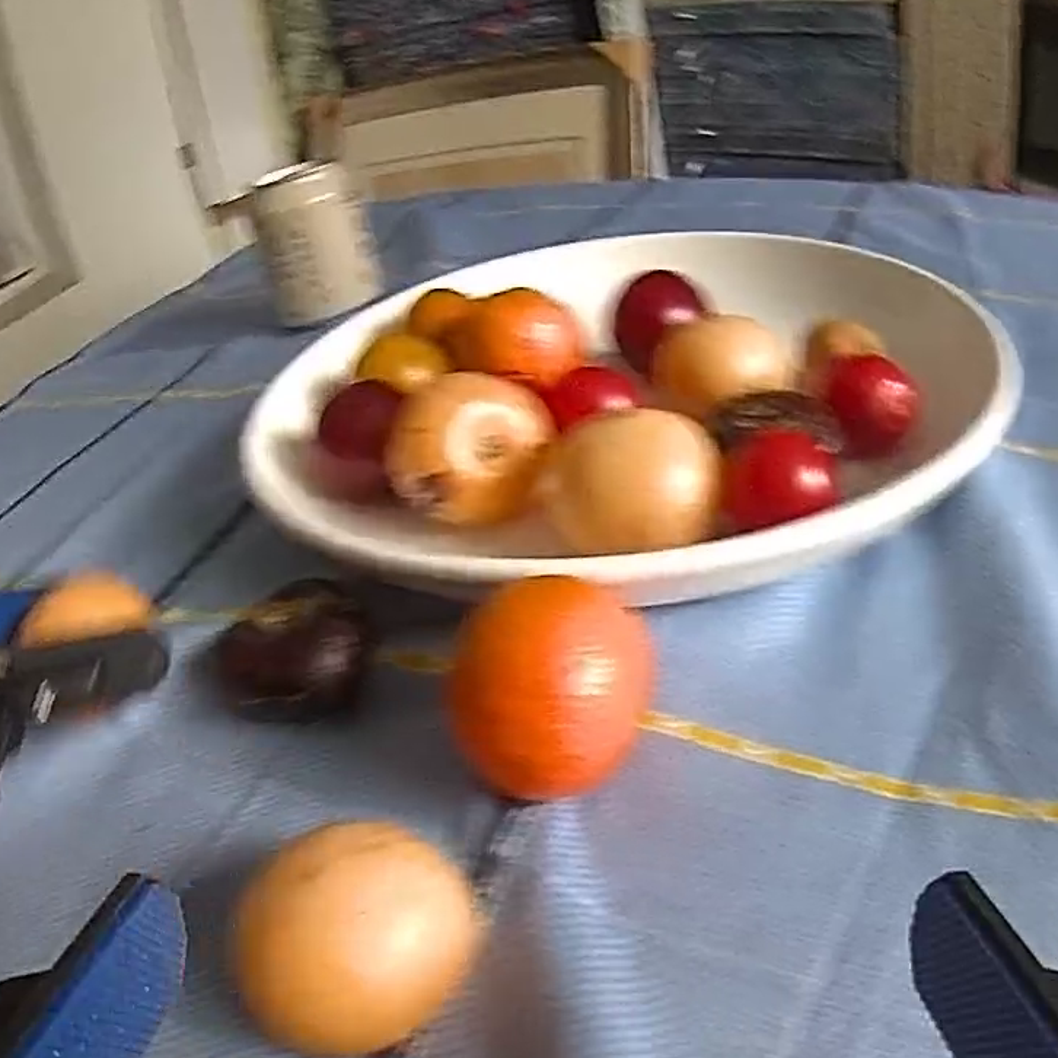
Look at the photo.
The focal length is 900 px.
Teleop here, how wide is the orange seen at x=554, y=671 so I can set the jaws (m)? Round it.
Answer: The orange seen at x=554, y=671 has a width of 0.04m.
Give the 3D distance separating the white bowl seen at x=796, y=283 and the dark purple fruit seen at x=295, y=657. Report lengths in m. Round it.
Answer: The straight-line distance between the white bowl seen at x=796, y=283 and the dark purple fruit seen at x=295, y=657 is 0.26m.
Camera-wise, the orange seen at x=554, y=671 or the dark purple fruit seen at x=295, y=657, which is closer?
Answer: In the comparison between the orange seen at x=554, y=671 and the dark purple fruit seen at x=295, y=657, the closer to the camera is the orange.
How much distance separates the camera from the white bowl (m)? Round it.
Answer: The camera sees the white bowl at a depth of 0.35m.
